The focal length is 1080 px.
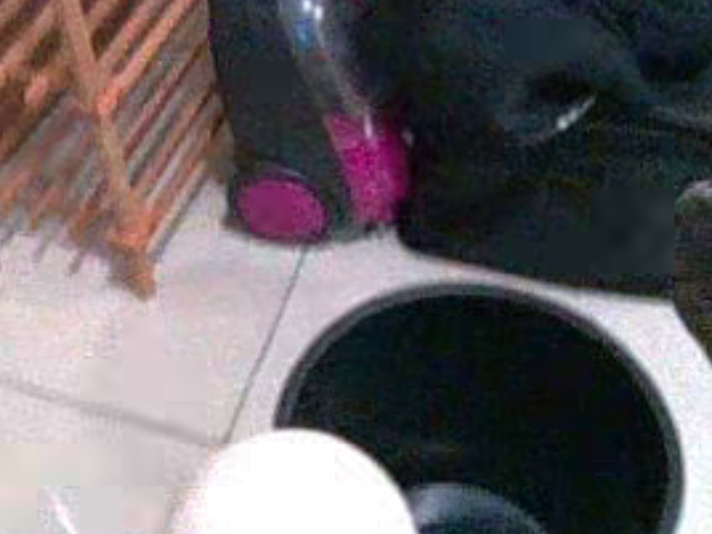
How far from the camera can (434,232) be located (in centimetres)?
107.8

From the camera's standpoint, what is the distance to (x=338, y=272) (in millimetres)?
1099

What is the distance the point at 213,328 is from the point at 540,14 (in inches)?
17.22

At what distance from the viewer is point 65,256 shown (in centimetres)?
113.0

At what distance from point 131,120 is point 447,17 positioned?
378 millimetres

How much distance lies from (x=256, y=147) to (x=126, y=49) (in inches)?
6.67

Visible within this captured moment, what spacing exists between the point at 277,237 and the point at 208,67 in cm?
19.4

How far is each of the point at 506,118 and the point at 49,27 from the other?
425mm

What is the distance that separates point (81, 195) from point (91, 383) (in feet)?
0.80

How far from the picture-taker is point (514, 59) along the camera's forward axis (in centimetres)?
86.8

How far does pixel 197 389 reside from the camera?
102.6 cm

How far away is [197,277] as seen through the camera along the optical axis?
1.10 metres

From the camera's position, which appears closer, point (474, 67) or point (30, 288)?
point (474, 67)

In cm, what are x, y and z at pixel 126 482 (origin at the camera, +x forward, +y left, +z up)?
(97.2, 20.6, -19.0)

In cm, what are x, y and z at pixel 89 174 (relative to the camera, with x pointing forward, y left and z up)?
(119.0, 30.1, 10.4)

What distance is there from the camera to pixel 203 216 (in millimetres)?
1152

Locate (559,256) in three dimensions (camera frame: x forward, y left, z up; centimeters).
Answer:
(104.3, -18.9, 1.2)

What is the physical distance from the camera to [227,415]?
1007mm

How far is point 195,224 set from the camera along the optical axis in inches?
45.21
